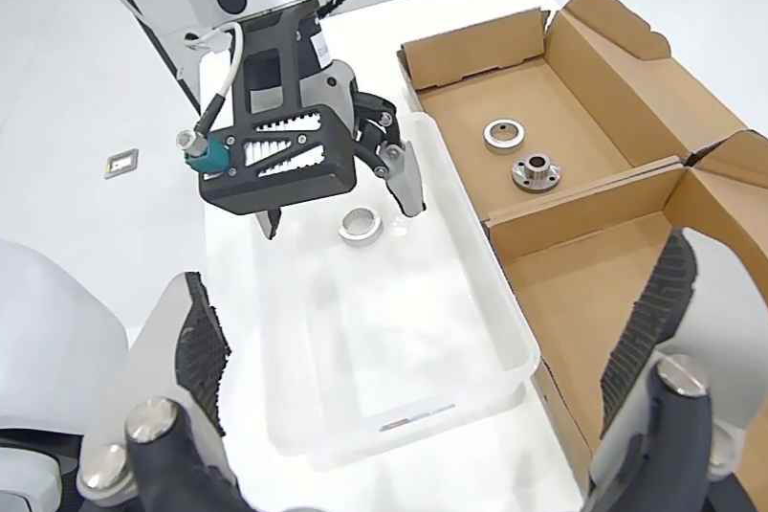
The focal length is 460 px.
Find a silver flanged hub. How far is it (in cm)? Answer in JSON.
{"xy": [535, 170], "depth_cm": 52.4}
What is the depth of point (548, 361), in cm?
41.8
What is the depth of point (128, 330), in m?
1.207
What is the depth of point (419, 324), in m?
0.454
